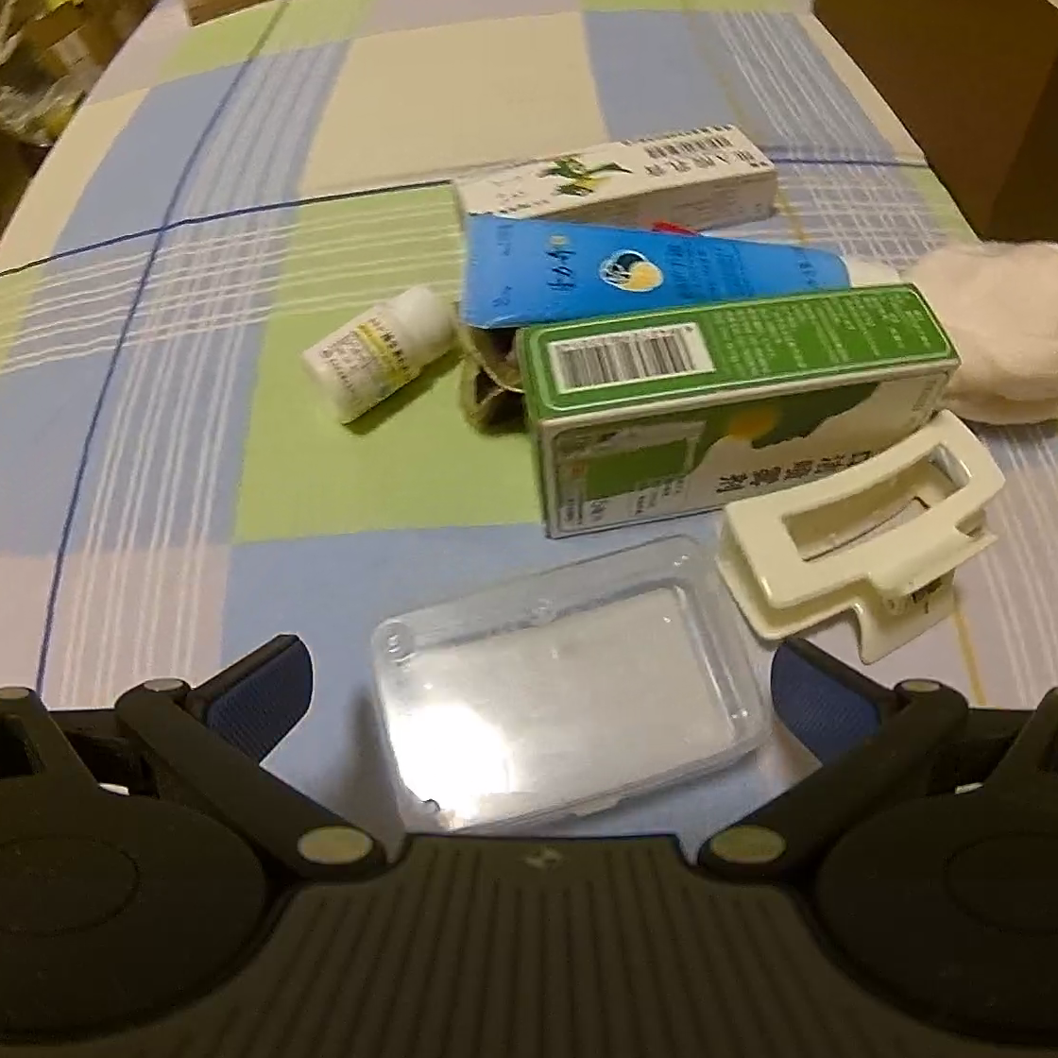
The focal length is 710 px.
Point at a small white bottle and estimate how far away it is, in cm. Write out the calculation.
Position in the image: (384, 345)
Opposite edges: (361, 314), (406, 381)
Apparent size = sqrt((406 - 361)^2 + (381 - 314)^2) = 81 px
Real size ≈ 2.6 cm
Distance from the camera = focal length * real size / apparent size = 710 * 2.6 / 81 = 22.8 cm
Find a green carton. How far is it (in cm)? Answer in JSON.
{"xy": [663, 414], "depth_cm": 16.1}
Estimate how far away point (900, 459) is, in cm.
17.9
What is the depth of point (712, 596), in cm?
19.0
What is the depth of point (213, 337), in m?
0.255
